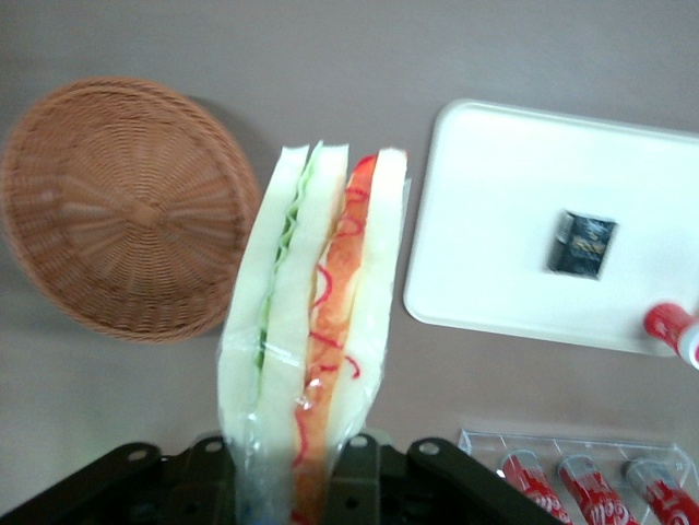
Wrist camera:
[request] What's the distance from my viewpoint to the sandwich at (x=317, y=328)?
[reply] 11.6 centimeters
